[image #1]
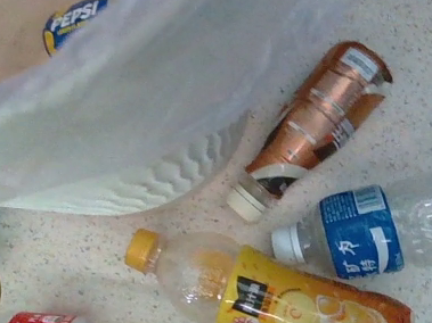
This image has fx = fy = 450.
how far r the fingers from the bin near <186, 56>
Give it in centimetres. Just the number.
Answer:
4.9
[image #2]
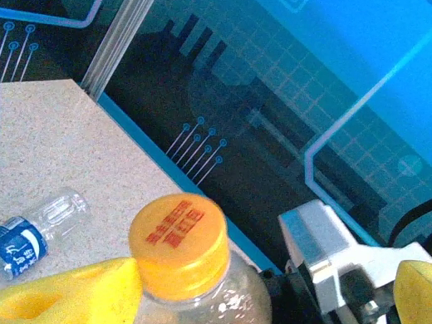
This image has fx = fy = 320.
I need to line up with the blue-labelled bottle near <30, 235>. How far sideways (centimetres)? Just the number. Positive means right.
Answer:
-29.3
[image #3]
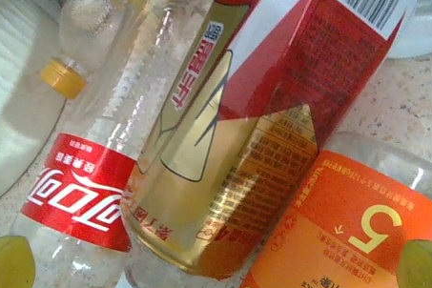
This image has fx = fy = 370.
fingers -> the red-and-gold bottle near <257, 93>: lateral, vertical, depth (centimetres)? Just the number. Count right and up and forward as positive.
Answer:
+1.4, +2.3, +5.2
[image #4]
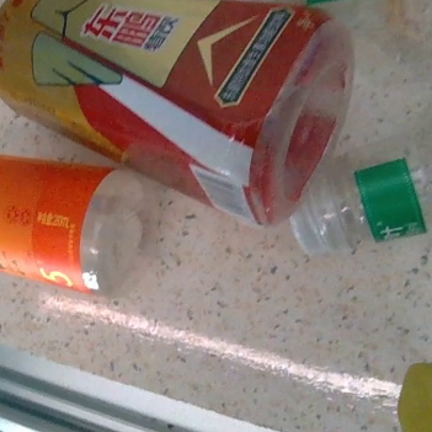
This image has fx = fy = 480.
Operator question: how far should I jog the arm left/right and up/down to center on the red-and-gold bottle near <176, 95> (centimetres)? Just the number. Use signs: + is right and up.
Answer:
+0.5, +3.8
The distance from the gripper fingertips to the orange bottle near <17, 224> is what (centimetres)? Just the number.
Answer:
13.0
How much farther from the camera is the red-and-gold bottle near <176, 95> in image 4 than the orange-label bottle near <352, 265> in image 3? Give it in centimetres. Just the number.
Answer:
4.3
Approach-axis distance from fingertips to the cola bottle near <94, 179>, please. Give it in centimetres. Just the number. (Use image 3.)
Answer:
8.0
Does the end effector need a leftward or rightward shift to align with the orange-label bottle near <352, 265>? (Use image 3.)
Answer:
right
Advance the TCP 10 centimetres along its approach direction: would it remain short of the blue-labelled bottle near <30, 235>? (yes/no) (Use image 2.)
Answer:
yes
